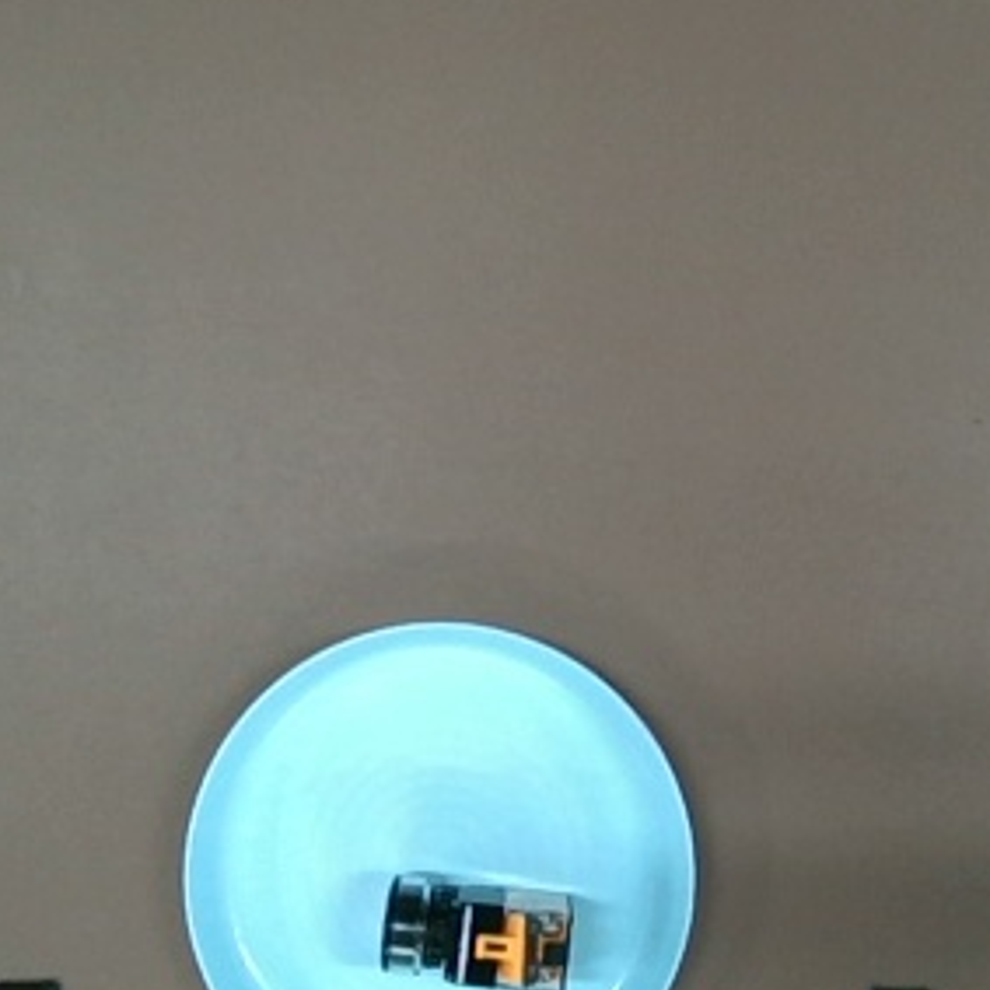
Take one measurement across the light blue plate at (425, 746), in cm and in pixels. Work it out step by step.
True span: about 18.6 cm
Edges: (187, 878), (694, 878)
Span in pixels = 694 - 187 = 507 px
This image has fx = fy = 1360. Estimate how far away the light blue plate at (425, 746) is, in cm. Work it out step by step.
Distance from the camera = focal length * true span / span in pixels = 1360 * 18.6 / 507 = 49.9 cm
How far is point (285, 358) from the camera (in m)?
0.51
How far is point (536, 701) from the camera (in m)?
0.51
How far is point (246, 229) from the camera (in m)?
0.51
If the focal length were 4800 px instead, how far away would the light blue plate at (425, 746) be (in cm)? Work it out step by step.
Distance from the camera = focal length * true span / span in pixels = 4800 * 18.6 / 507 = 176.1 cm
